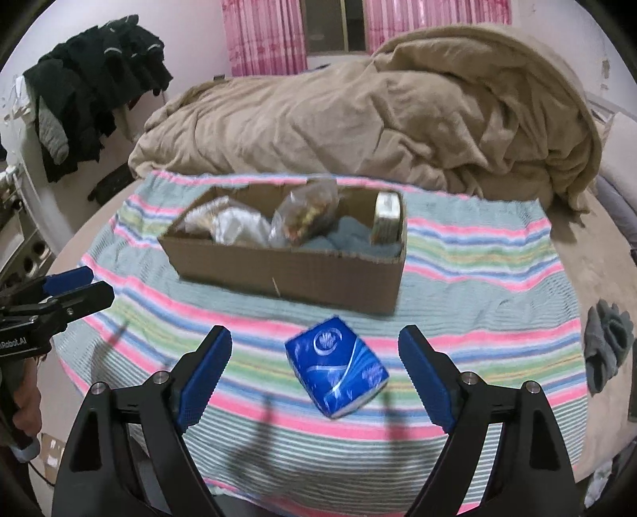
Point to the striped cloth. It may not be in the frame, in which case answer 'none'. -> (x=478, y=286)
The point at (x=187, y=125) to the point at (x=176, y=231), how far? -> About 43.3 centimetres.
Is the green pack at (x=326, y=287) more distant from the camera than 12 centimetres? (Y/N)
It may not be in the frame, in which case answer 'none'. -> none
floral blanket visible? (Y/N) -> N
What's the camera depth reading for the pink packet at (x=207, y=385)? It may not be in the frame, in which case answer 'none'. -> none
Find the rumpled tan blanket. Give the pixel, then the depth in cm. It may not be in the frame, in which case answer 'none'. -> (x=358, y=119), 34.5 centimetres
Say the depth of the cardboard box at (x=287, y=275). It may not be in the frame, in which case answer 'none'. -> Somewhere near 21.2 centimetres.
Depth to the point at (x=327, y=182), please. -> Approximately 22.3 centimetres.
